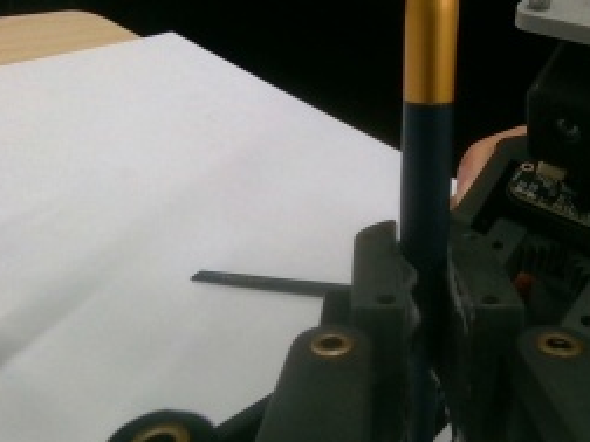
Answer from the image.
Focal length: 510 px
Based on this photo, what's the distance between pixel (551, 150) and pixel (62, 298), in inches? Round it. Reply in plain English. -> Taking depth into account, pixel (551, 150) and pixel (62, 298) are 8 in apart.
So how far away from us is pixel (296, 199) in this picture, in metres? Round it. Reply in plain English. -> Along the camera's viewing axis, pixel (296, 199) is 0.36 m out.
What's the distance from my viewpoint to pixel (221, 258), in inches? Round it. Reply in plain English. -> The camera sees pixel (221, 258) at a depth of 12 in.
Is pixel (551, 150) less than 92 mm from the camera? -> no
